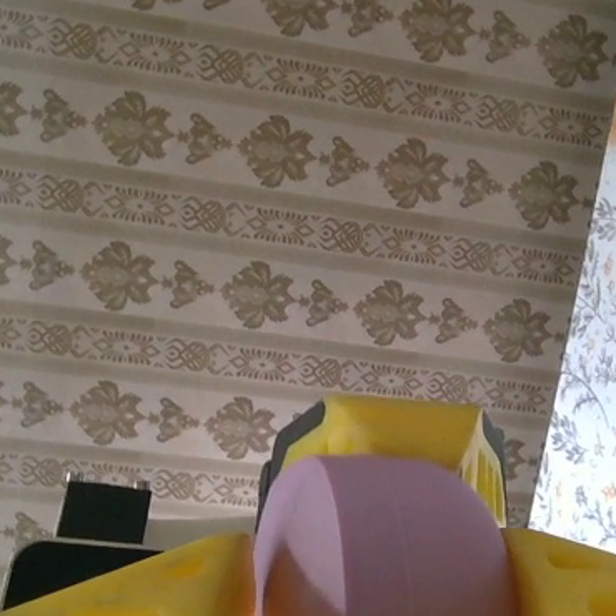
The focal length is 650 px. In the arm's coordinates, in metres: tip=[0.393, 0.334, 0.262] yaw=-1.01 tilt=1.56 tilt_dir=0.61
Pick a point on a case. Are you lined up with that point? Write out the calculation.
Case: at (388, 580)
Going straight down, the gripper lands at: (374, 561)
Offset right in the picture ≈ 0.013 m
Offset up in the picture ≈ -0.014 m
Picture right, in the arm's axes = (cos(yaw), sin(yaw)) = (cos(-1.01), sin(-1.01)) = (0.532, -0.847)
Picture up, in the arm's axes = (-sin(yaw), cos(yaw)) = (0.847, 0.532)
Move = offset right * picture right + offset up * picture up = 0.013 * (0.532, -0.847) + (-0.014) * (0.847, 0.532) = (-0.005, -0.018) m
Target = tip + move = (0.393, 0.334) + (-0.005, -0.018) = (0.388, 0.316) m
Distance to move = sqrt((-0.005)^2 + (-0.018)^2) = 0.019 m
Lined up (within 0.02 m)? 0.019 < 0.02, so yes
